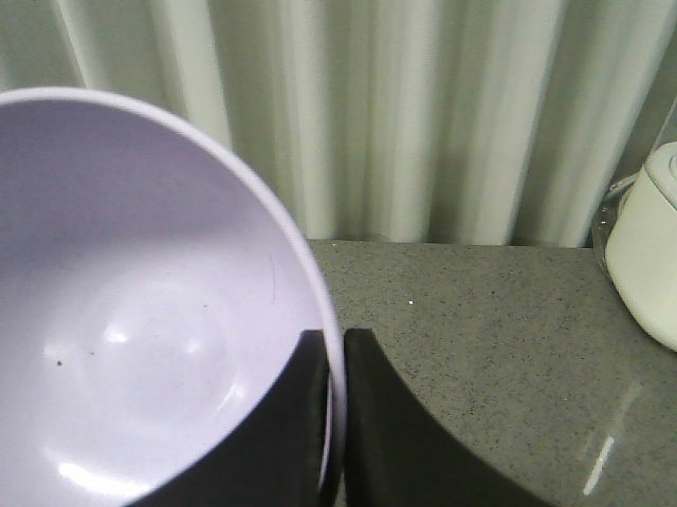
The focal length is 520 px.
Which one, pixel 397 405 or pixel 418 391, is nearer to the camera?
pixel 397 405

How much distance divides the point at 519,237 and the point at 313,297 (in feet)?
2.27

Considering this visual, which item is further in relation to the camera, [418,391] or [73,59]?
[73,59]

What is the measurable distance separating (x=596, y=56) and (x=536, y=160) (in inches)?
5.70

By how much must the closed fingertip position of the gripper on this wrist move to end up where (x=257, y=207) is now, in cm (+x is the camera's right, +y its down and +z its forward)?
(-2.2, -3.8, 2.5)

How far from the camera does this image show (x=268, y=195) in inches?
4.68

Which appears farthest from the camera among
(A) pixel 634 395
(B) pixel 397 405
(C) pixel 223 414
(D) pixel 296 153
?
(D) pixel 296 153

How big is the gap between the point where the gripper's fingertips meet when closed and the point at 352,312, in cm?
53.5

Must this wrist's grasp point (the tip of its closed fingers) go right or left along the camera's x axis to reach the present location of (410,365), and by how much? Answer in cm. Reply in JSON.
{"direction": "right", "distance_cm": 8.3}

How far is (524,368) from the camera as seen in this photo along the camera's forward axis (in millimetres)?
581

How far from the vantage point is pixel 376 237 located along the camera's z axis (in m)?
0.77

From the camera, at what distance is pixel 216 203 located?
0.15 metres

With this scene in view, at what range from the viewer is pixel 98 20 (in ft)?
1.98

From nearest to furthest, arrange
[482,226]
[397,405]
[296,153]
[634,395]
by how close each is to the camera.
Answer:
[397,405], [634,395], [296,153], [482,226]

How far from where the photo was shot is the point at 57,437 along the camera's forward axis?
0.16m

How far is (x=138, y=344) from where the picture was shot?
0.569ft

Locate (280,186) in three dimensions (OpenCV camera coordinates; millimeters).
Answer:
(-80, -72, 750)

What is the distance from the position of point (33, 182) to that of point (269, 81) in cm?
53.0

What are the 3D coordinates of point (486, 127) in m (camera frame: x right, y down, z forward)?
(0.189, -0.139, 0.667)

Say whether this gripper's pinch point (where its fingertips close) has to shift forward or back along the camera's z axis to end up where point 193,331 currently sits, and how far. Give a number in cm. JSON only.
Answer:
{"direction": "forward", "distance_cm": 5.2}

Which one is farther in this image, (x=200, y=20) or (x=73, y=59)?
(x=73, y=59)

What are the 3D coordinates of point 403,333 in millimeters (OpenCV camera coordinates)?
(79, 115, 624)

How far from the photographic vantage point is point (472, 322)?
63.4 cm

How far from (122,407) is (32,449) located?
2.7cm

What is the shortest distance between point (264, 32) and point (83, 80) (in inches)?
10.32

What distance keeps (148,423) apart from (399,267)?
1.848 feet

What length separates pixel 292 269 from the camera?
0.15m
